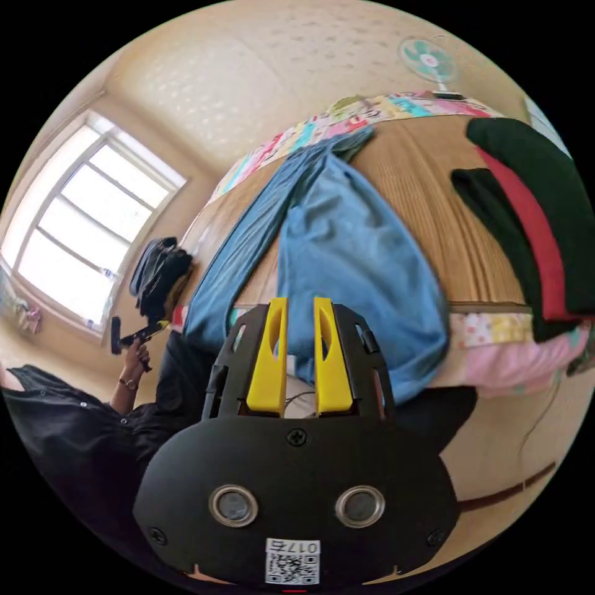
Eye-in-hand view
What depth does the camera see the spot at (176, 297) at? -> 650 mm
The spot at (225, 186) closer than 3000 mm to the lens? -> Yes
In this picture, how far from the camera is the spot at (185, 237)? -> 1129 mm
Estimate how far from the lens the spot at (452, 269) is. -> 175 mm
